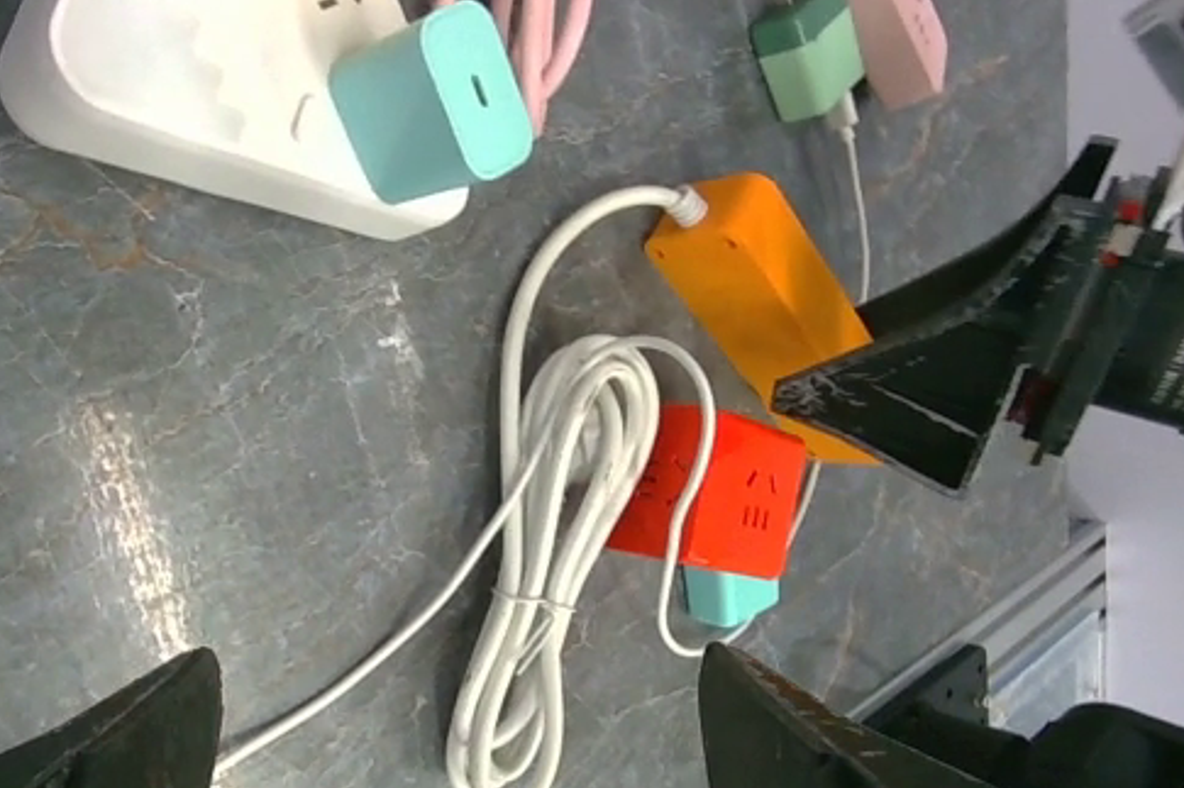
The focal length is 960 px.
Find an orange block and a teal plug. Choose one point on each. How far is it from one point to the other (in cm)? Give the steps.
Orange block: at (750, 274), depth ≈ 37.9 cm
Teal plug: at (430, 103), depth ≈ 24.3 cm
Difference across the image ≈ 12.2 cm
Depth difference = 37.9 − 24.3 = 13.6 cm
Total distance = √(difference across the image² + depth difference²) = √(12.2² + 13.6²) = 18.3 cm
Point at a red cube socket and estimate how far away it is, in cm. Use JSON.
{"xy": [743, 508], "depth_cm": 36.3}
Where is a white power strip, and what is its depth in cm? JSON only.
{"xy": [169, 62], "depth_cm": 23.1}
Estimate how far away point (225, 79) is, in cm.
24.1
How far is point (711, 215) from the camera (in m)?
0.372
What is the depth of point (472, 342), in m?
0.352
